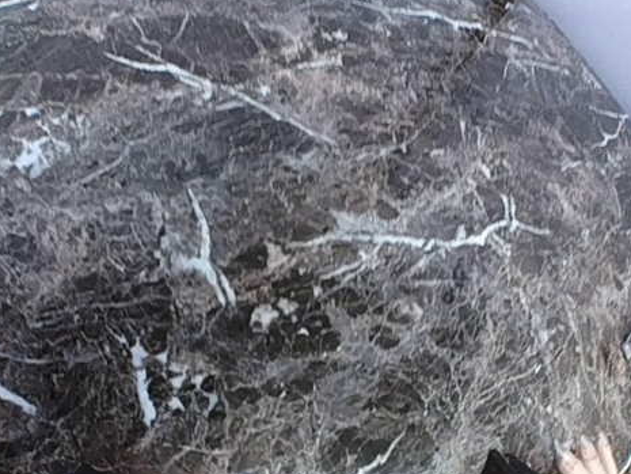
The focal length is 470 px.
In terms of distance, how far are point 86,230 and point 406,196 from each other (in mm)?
203

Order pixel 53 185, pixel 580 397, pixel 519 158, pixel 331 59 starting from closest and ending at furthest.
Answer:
pixel 53 185 < pixel 580 397 < pixel 331 59 < pixel 519 158

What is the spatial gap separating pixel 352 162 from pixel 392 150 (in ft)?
0.128

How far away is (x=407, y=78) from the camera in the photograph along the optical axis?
0.378m

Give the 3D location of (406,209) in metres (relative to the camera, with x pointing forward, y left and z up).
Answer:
(0.306, -0.060, 0.018)

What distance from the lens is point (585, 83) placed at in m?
0.538

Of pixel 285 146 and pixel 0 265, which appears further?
pixel 285 146

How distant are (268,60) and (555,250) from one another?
272 mm

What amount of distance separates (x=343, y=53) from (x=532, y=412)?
30.4cm

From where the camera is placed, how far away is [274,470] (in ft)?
0.666

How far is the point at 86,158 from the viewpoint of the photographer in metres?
0.241

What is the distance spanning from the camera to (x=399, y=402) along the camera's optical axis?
24.2 cm

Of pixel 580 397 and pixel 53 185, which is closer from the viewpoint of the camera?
pixel 53 185

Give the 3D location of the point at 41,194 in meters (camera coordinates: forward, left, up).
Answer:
(0.222, 0.148, 0.024)

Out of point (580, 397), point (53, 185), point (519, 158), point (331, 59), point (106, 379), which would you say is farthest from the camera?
point (519, 158)

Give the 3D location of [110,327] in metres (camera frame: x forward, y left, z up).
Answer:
(0.206, 0.098, -0.044)

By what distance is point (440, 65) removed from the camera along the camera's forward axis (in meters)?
0.408

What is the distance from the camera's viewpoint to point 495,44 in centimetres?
47.9

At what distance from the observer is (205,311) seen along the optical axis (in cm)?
22.8

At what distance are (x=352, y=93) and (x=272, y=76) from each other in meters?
0.063

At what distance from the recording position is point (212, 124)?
11.11 inches

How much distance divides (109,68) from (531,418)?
36.1cm

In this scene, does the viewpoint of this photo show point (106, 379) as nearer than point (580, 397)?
Yes
